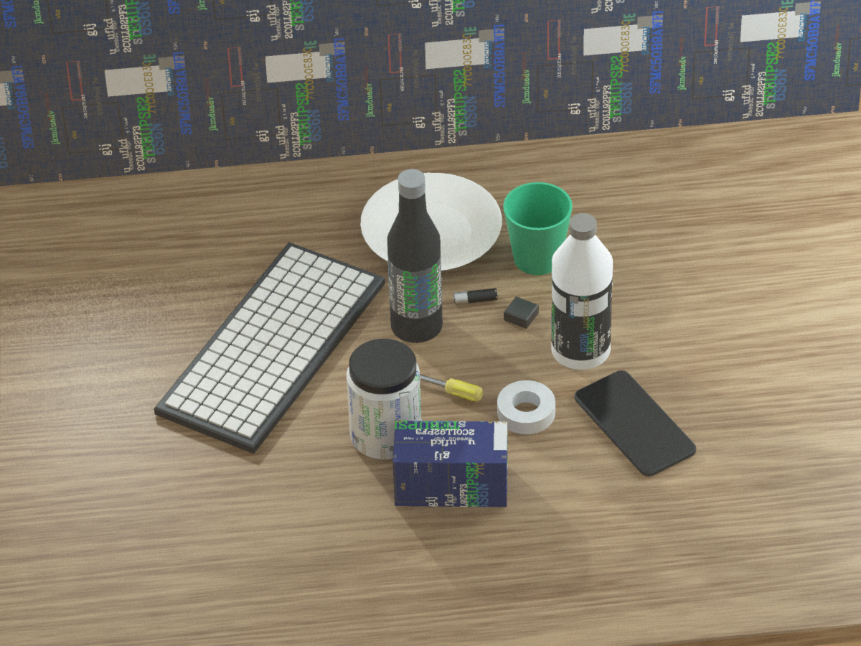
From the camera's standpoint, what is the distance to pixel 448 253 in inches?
151.72

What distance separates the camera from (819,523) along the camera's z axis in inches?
140.02

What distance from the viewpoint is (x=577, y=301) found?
3.646 m

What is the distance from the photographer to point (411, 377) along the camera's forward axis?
3563mm

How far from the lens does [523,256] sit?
12.502 ft

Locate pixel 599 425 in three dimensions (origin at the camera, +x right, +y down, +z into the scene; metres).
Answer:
(0.189, 0.114, 3.657)

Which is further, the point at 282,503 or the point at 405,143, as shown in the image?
the point at 405,143

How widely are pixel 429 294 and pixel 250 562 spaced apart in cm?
39.0

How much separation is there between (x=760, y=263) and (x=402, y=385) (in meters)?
0.522

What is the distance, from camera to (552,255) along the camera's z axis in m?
3.808

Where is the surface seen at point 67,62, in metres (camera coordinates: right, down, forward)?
(-0.447, -0.321, 4.039)

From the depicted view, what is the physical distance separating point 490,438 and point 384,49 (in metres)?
0.710

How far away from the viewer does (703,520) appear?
140.27 inches

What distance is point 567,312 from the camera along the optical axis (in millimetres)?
3664

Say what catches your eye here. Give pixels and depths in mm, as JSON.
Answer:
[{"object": "phone", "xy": [635, 423], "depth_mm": 3654}]

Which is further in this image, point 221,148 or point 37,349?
point 221,148

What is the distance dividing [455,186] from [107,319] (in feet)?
1.478

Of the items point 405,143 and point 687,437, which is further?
point 405,143
